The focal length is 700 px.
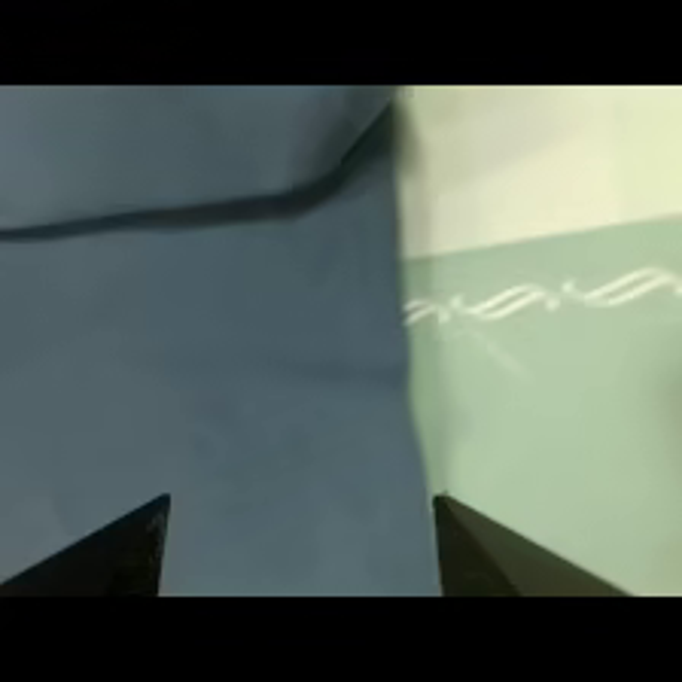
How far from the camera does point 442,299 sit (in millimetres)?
241

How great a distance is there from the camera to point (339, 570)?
11.61 inches

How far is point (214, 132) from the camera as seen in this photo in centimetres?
26.5

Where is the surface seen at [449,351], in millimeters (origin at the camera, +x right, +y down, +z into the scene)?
(54, -10, 245)

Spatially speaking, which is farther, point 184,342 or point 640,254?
point 184,342

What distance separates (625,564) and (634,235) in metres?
0.108

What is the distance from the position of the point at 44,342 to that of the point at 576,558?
0.844 feet

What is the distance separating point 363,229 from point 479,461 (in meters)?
0.093

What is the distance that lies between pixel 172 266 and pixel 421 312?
111 mm

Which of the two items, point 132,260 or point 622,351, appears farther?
point 132,260

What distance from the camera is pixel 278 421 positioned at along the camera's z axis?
0.948ft

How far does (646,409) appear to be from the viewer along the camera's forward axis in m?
0.218

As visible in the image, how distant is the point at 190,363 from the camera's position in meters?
0.304

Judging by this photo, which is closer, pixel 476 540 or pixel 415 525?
pixel 476 540

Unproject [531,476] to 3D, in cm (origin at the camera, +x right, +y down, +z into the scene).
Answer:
(8.2, 3.4, 24.3)

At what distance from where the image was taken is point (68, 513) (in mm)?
365

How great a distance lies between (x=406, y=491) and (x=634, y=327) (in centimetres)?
10.1

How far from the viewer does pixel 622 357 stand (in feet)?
0.714

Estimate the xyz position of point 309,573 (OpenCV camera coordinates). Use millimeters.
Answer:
(6, 85, 303)

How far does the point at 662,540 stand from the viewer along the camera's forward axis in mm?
226

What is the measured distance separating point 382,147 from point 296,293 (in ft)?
0.206
